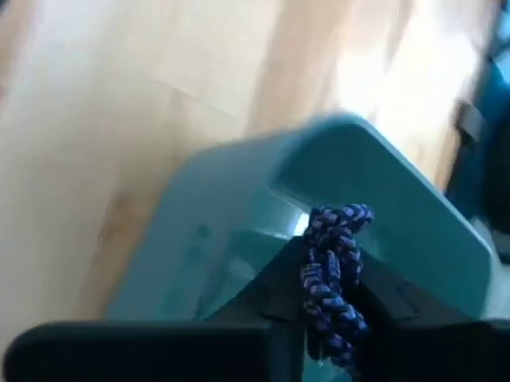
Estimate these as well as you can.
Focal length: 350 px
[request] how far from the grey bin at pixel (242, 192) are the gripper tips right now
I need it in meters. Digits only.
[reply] 0.034
